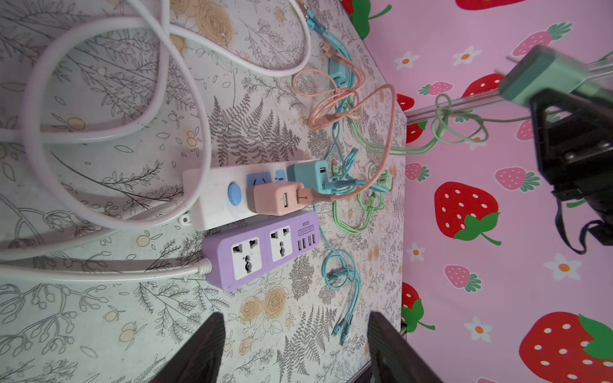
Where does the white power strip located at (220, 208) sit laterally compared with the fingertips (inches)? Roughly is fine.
3 to the left
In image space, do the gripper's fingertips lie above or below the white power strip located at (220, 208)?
below
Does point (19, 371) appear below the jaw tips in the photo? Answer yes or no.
yes
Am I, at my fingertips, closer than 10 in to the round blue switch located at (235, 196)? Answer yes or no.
yes
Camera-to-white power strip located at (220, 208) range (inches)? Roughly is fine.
8
